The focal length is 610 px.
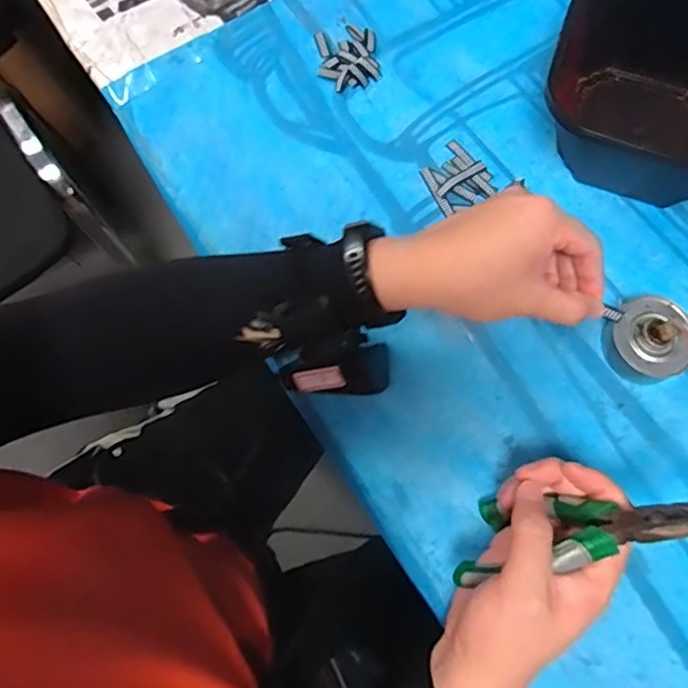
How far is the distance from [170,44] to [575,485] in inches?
20.46

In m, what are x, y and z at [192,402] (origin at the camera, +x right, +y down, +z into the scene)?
(-0.159, 0.059, 0.701)

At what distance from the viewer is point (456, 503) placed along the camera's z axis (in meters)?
0.44

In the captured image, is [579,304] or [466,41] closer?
[579,304]

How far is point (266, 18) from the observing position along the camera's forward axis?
56.6cm

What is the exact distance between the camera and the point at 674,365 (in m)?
0.42

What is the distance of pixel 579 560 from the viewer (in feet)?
1.16

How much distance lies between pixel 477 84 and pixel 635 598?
42.9 centimetres

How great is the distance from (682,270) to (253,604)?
0.46m

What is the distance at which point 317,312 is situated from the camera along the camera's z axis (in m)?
0.37

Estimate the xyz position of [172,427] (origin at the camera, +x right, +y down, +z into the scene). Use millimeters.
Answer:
(-174, 82, 677)

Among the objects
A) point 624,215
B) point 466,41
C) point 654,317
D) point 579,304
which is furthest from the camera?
point 466,41

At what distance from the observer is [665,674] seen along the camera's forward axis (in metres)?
0.40

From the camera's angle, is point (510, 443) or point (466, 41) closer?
point (510, 443)

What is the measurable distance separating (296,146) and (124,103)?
0.533 feet

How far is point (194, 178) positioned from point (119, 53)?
165 millimetres

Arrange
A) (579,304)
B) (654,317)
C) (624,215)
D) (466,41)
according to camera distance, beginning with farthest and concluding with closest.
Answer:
(466,41) > (624,215) > (654,317) > (579,304)

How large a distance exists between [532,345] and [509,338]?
19 millimetres

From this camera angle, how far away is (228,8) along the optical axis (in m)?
0.58

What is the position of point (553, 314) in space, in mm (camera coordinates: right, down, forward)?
(129, -19, 363)

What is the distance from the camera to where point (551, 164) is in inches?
19.74

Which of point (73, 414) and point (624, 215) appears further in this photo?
point (624, 215)

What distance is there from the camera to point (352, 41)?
54.4 centimetres
